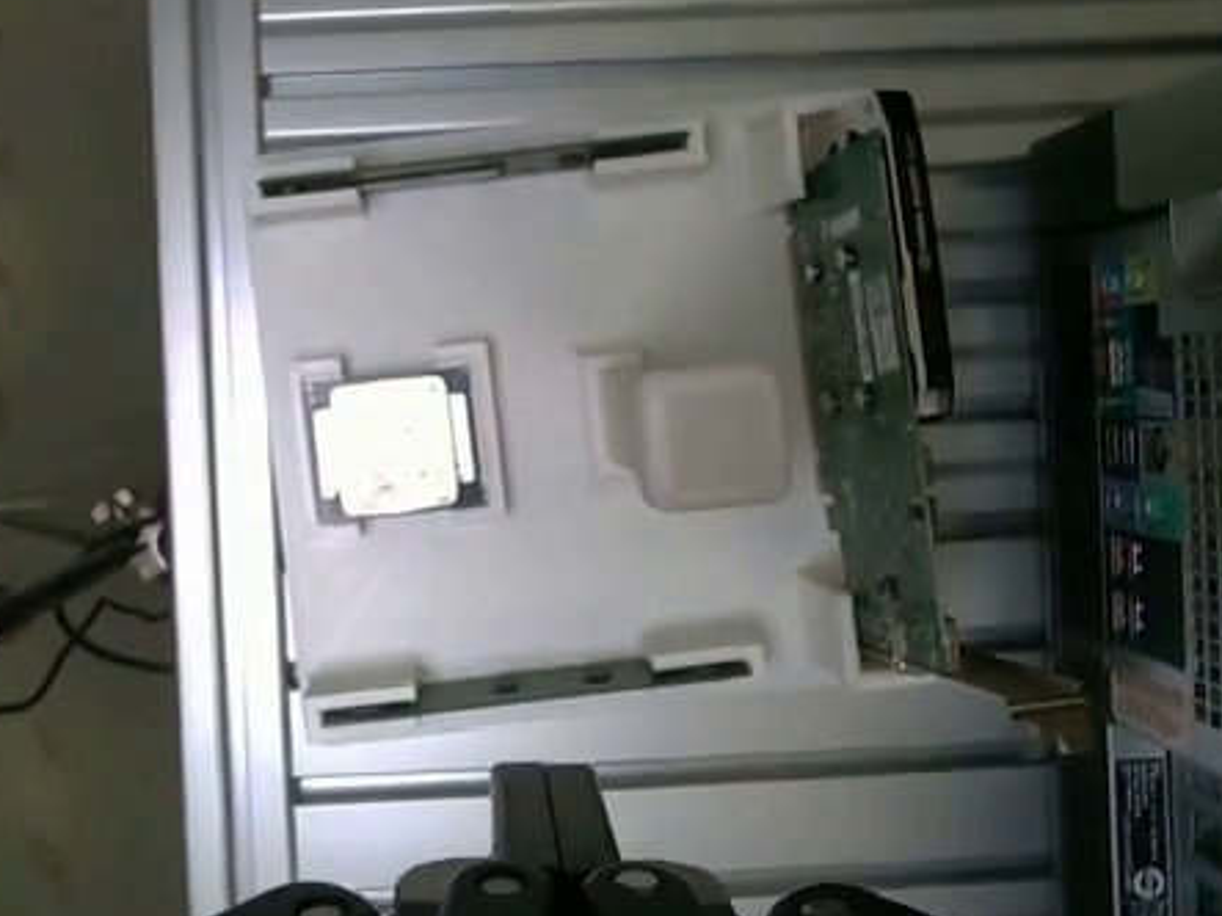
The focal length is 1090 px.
Q1. Let's figure out how wide the square silver processor chip at <395, 456> is. Roughly is fine.
A1. 51 mm

Q2. what is distance of the square silver processor chip at <395, 456> to the camera
Roughly is fine.
A2. 348 mm

